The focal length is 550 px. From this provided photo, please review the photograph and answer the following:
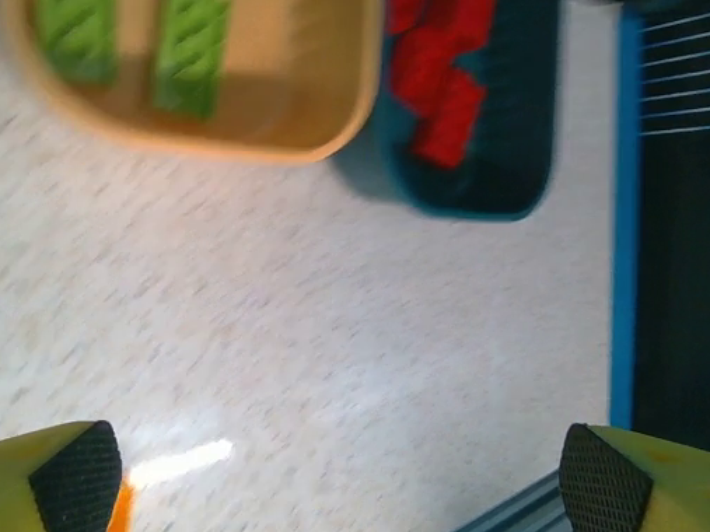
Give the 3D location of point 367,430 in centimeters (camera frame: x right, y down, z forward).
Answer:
(0.8, 11.3, 37.9)

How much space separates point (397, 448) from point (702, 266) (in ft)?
1.300

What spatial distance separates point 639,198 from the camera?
0.614 m

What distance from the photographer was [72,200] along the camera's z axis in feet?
0.814

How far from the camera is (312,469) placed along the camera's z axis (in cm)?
35.2

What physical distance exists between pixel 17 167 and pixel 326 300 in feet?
0.612

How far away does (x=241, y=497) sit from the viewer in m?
0.320

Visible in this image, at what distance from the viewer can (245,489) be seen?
1.055 ft

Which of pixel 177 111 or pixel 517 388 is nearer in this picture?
pixel 177 111

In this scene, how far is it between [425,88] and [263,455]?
0.251 metres

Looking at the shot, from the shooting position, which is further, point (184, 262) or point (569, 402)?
point (569, 402)

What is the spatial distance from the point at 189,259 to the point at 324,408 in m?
0.134

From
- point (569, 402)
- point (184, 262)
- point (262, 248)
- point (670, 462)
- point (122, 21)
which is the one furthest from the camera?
point (569, 402)

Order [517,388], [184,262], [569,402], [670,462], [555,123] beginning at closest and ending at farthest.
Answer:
[670,462], [184,262], [555,123], [517,388], [569,402]

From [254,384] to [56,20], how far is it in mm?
211

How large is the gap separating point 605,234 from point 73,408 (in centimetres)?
50.8

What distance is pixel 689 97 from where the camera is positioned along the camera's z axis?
0.566 meters

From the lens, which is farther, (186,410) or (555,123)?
(555,123)

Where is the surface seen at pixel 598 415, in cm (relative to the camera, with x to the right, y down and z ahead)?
(25.6, 15.7, 58.7)

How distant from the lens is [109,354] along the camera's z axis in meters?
0.266

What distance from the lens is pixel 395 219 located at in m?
0.379

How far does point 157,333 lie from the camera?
0.280 meters

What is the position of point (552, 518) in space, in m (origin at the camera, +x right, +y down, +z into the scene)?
(0.192, 0.246, 0.543)
